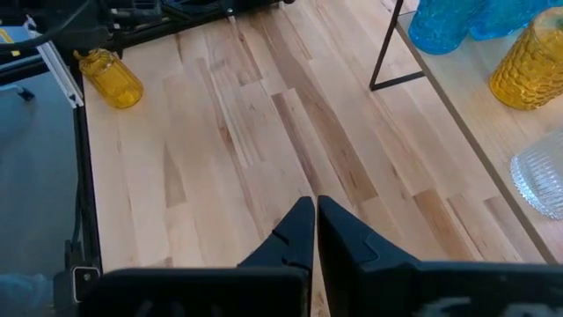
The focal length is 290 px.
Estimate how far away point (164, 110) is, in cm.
50.1
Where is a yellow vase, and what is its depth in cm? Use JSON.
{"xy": [104, 70], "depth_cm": 43.9}
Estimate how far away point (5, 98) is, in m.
1.589
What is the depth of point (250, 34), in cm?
56.7
